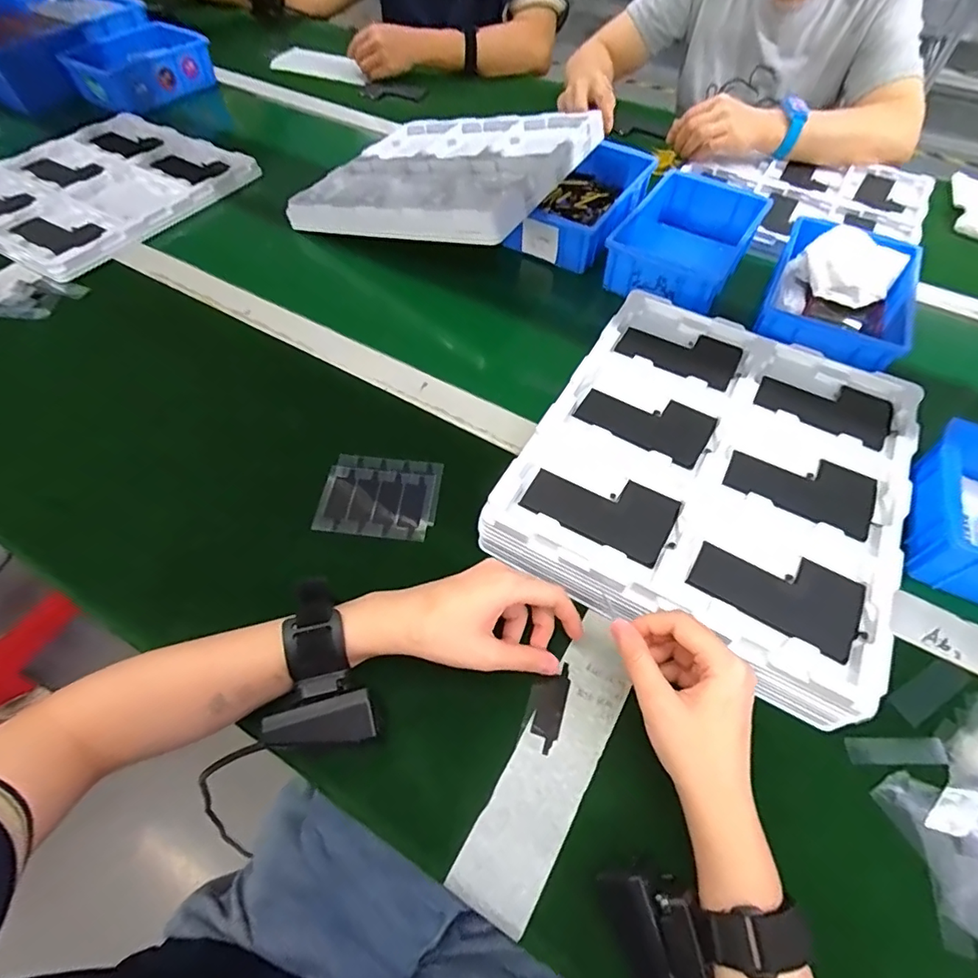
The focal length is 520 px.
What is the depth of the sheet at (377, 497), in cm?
44.4
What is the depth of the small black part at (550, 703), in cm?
35.4
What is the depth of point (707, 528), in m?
0.408
